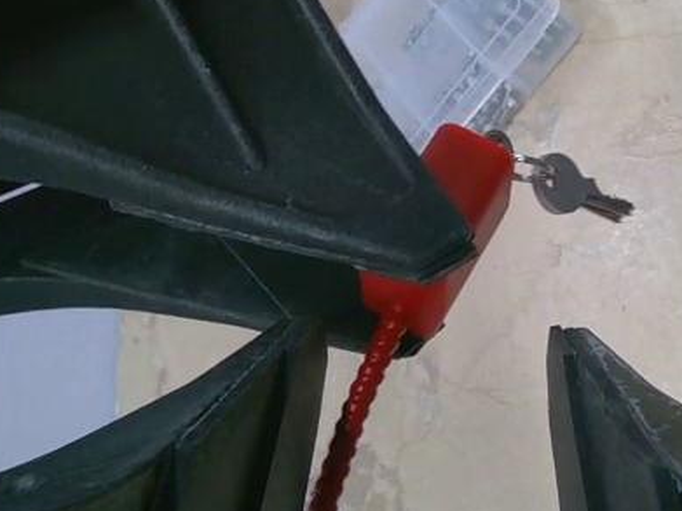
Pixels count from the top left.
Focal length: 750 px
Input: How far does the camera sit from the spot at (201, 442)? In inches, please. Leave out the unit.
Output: 3.7
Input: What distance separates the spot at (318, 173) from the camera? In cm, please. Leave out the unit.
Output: 13.0
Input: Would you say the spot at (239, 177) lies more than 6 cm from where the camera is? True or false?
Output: true
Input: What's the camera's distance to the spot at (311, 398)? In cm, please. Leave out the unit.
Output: 15.0
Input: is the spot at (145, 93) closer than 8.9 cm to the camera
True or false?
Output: false
